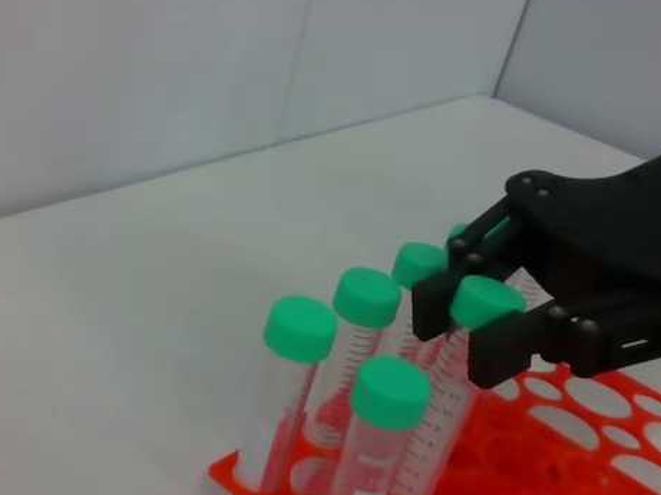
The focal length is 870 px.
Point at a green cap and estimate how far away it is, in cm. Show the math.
Pixel: (390, 395)
Edge pixels: (356, 382), (426, 405)
Size in pixels = √((426 - 356)² + (405 - 382)²) = 74 px
Actual size ≈ 1.9 cm
Depth = focal length × actual size / size in pixels = 870 × 1.9 / 74 = 22.3 cm
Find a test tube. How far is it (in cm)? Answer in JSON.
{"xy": [369, 294], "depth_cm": 27.6}
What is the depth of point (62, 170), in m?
0.53
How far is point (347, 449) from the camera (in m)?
0.24
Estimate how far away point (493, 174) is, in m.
0.75
